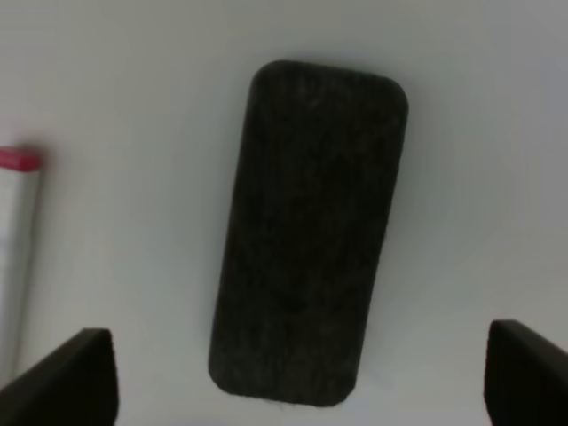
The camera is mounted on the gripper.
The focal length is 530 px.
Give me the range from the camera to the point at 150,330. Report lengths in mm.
202

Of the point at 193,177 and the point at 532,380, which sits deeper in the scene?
point at 193,177

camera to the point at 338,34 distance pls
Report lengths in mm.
187

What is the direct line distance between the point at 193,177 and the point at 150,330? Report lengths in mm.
61

